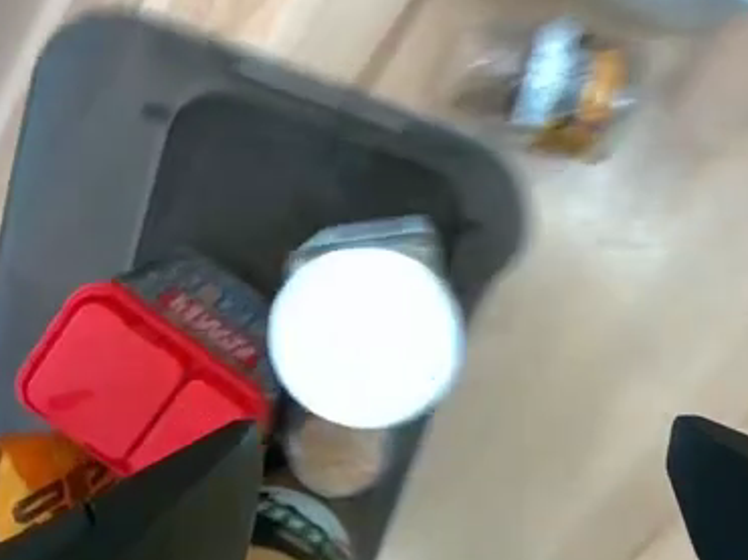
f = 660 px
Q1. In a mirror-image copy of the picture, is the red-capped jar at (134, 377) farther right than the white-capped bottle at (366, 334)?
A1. Yes

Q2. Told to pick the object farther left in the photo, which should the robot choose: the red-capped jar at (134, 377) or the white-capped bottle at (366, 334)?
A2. The red-capped jar

